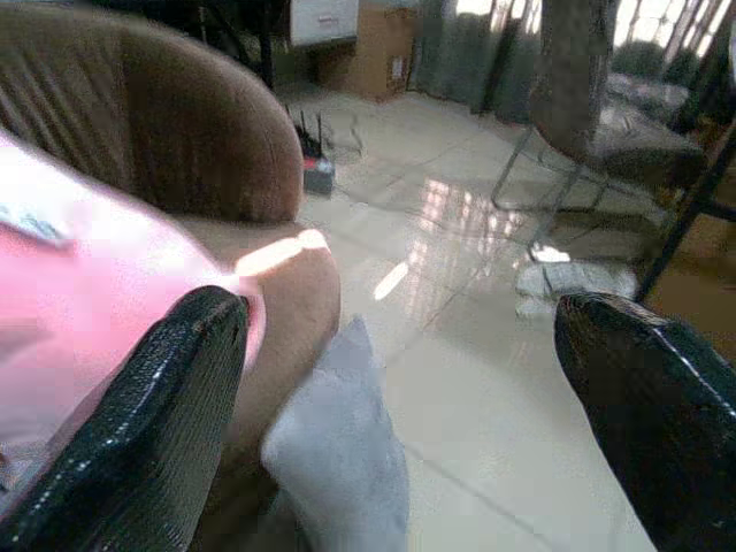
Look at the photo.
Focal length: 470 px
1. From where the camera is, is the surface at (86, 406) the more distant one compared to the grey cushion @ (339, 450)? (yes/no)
no
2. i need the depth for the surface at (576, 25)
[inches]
47.4 inches
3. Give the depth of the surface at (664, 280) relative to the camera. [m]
1.150 meters
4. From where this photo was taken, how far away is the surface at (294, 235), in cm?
89.5 centimeters
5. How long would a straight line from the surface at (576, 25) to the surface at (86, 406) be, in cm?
144.1 centimeters
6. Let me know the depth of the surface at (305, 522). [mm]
632 millimeters
